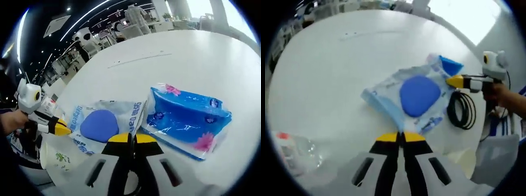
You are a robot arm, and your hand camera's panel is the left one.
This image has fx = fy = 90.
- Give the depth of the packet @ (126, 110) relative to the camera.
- About 165mm.
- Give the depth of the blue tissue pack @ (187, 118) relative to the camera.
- About 98mm.
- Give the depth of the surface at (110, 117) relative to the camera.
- About 167mm.
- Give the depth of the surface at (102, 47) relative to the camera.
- About 2516mm.
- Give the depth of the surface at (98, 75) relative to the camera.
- About 369mm.
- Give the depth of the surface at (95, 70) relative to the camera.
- About 447mm.
